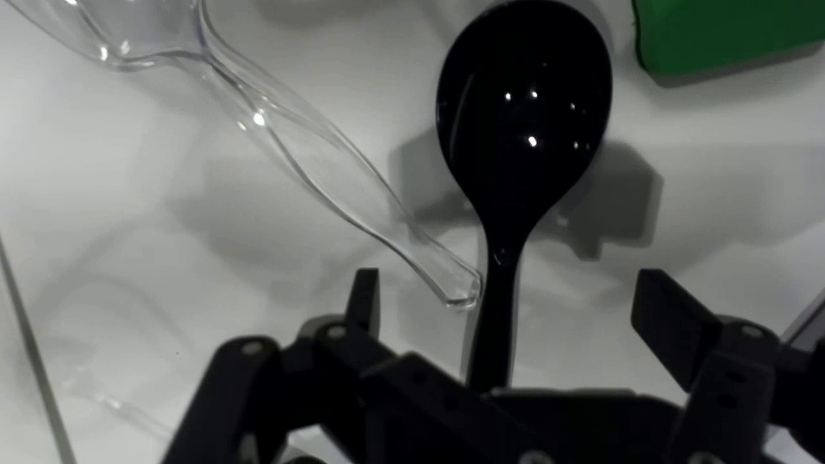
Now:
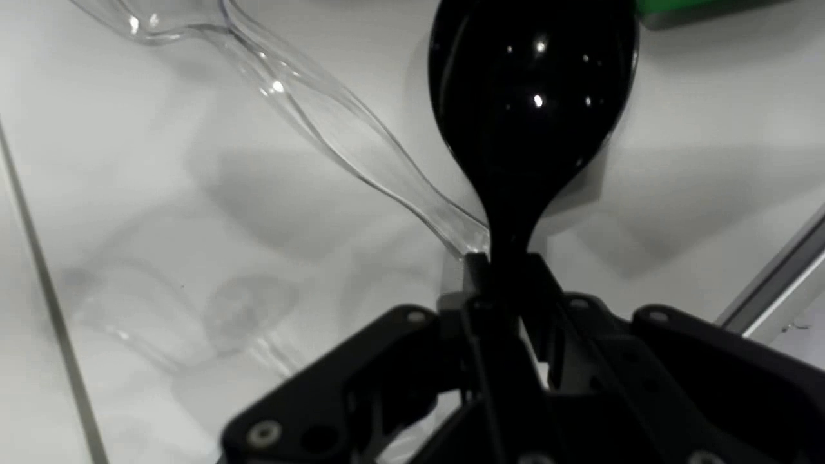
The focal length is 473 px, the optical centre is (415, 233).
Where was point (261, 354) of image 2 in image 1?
hidden
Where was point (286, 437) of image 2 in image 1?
on the gripper
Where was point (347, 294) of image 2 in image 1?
hidden
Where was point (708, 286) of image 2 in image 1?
hidden
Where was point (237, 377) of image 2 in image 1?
hidden
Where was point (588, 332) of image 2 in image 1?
on the gripper
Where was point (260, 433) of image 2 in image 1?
on the gripper
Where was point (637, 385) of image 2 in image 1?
on the gripper
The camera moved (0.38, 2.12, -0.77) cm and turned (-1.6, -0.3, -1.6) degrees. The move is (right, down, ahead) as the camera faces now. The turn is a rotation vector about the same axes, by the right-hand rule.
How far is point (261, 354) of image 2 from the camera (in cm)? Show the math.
Same point in image 1: hidden, so can't triangulate
Depth by eye ≈ 26.1 cm
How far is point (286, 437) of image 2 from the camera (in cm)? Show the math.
Same point in image 1: it moves with the camera, so can't triangulate
Depth by eye ≈ 8.3 cm
